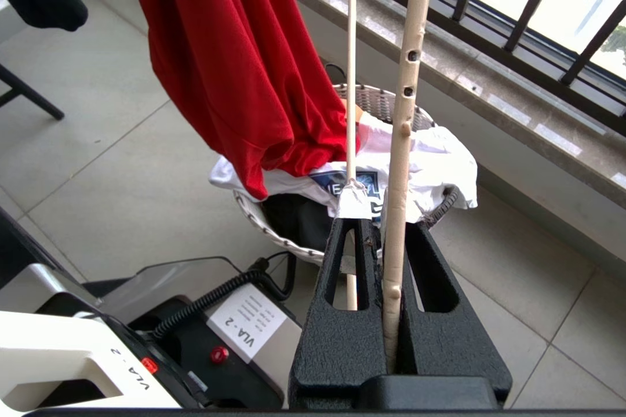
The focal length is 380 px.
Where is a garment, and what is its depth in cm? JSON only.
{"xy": [235, 59], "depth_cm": 35.9}
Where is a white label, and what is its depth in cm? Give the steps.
Location: (247, 317)
Edges: (226, 342), (268, 299)
Size in pixels = sqrt((268 - 226)**2 + (342 - 299)**2) = 60 px
Physical size ~ 9.8 cm
Depth = focal length * physical size / size in pixels = 380 * 9.8 / 60 = 62.1 cm
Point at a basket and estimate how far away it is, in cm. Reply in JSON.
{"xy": [374, 99], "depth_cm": 73.0}
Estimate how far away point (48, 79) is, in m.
1.172
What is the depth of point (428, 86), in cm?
86.2
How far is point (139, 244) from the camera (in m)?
0.960
